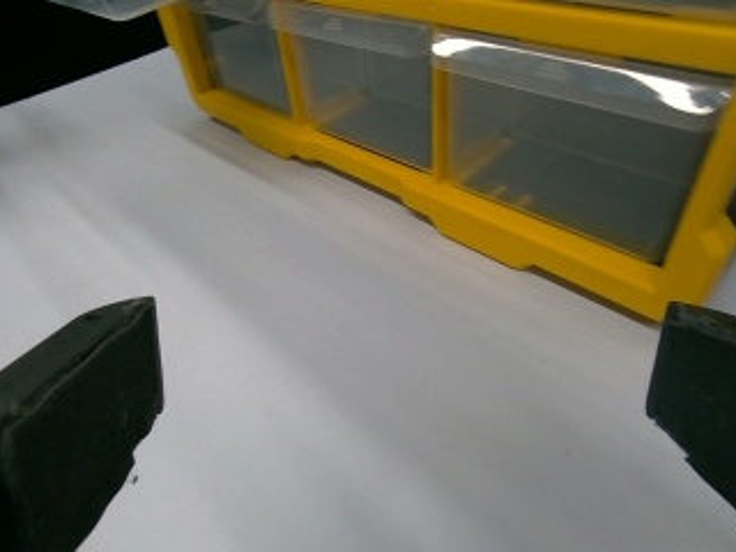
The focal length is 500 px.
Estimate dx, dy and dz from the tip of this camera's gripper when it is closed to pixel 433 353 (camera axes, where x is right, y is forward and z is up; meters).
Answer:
(0.023, 0.108, -0.027)

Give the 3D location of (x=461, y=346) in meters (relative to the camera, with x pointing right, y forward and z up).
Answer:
(0.041, 0.222, -0.031)

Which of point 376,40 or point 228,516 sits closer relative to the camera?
point 228,516

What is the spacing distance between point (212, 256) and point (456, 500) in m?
0.188

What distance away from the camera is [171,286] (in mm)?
272

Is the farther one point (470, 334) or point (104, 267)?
point (104, 267)

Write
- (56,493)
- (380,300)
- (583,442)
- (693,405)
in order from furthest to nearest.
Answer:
(380,300), (583,442), (693,405), (56,493)

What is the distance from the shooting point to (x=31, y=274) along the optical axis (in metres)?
0.292

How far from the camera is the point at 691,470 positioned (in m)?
0.175

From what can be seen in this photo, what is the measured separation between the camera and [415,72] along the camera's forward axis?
251mm

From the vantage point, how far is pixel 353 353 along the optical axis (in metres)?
0.225

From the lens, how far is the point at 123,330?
0.075 meters

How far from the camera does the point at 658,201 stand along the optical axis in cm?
20.1

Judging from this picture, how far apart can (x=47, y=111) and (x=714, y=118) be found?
0.550 m

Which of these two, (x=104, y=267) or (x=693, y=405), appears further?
(x=104, y=267)

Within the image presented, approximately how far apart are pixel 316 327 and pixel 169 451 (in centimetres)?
8.3

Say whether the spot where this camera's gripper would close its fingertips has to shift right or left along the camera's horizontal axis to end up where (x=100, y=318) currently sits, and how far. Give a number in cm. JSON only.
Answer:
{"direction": "left", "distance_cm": 4.8}

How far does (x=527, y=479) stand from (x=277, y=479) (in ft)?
0.297

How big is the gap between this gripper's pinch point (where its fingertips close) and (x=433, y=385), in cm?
10.6

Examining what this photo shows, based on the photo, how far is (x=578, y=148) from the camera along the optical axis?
0.702 feet

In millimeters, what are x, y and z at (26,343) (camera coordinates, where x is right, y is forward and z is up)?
(-175, 250, -35)

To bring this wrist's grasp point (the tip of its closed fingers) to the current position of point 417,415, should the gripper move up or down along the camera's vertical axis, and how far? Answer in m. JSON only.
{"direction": "down", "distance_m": 0.049}

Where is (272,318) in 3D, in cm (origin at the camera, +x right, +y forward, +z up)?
(-4.7, 24.6, -2.1)

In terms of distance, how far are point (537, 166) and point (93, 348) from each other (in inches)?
8.28

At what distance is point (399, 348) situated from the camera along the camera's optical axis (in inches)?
8.86

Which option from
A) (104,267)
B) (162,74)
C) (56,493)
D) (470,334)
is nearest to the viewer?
(56,493)

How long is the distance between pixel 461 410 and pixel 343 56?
0.204 meters
